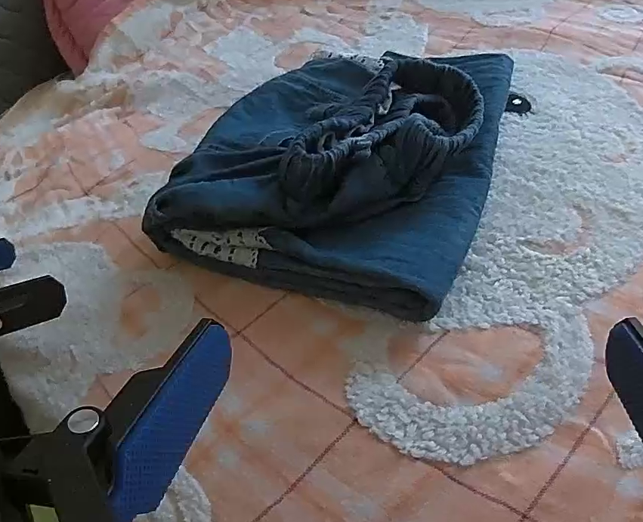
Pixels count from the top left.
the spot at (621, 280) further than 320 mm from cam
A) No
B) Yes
A
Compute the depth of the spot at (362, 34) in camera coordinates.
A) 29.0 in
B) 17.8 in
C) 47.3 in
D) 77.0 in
B
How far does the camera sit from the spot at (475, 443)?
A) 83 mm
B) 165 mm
B
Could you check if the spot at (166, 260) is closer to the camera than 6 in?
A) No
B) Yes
A
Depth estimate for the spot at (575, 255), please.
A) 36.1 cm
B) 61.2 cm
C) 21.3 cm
C
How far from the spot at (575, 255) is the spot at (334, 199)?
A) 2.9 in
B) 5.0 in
B
